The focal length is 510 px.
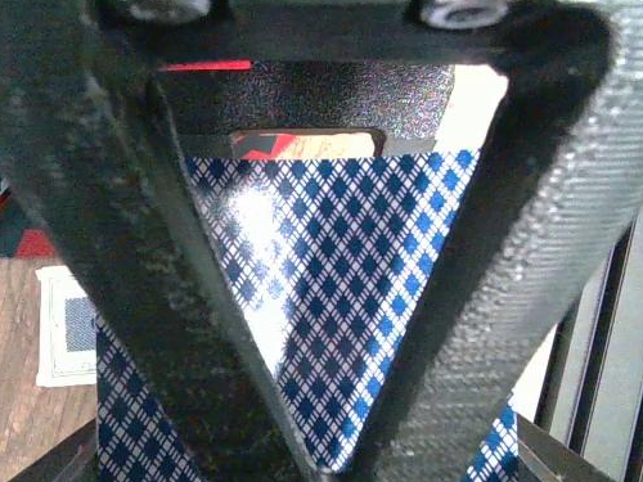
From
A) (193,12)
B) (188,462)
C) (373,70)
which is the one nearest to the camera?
(193,12)

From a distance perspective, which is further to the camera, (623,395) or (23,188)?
(623,395)

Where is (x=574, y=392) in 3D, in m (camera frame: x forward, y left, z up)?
(0.264, -0.132, -0.079)

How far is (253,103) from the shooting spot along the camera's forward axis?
107 mm

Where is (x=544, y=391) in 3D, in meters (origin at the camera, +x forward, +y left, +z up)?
(0.269, -0.118, -0.080)

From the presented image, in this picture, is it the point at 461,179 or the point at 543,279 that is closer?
the point at 543,279

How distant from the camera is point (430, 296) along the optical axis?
0.051 m

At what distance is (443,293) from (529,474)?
0.036 meters

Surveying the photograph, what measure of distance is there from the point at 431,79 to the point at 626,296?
0.219m

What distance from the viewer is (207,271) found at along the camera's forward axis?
0.046m

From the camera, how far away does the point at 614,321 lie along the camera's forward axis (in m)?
0.266

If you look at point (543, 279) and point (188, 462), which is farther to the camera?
point (188, 462)

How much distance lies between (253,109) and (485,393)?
0.257 ft

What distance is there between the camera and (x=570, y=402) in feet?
0.866

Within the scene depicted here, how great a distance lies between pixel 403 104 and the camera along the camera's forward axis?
110mm

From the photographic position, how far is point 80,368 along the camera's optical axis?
26.2cm

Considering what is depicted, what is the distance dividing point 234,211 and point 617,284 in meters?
0.260

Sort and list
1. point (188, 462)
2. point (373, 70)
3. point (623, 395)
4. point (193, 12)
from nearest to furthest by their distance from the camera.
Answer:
1. point (193, 12)
2. point (188, 462)
3. point (373, 70)
4. point (623, 395)

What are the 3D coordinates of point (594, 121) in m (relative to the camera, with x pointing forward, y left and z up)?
(0.038, -0.020, 0.009)

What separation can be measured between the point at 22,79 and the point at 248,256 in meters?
0.044

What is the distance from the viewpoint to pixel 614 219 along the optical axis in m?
0.042

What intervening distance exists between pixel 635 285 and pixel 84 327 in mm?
293

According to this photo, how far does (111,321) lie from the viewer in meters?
0.044
